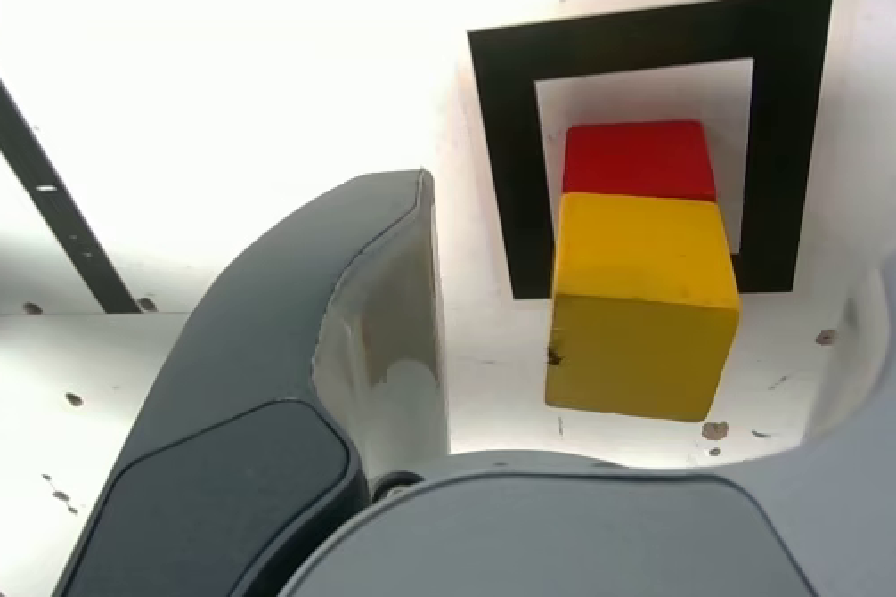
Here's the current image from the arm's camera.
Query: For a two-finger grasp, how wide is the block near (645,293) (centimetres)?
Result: It measures about 3.9 centimetres.
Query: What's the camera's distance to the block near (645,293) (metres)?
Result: Its depth is about 0.154 metres.
